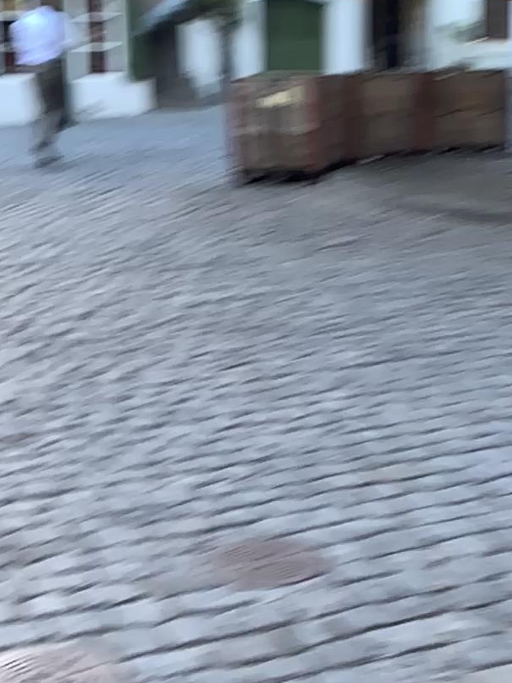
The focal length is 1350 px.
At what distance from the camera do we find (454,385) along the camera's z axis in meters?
4.93

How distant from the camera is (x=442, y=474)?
3997 mm

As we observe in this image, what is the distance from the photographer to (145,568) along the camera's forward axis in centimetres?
336

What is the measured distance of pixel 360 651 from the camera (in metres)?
2.88

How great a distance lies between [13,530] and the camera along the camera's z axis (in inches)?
143

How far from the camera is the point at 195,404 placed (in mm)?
4820
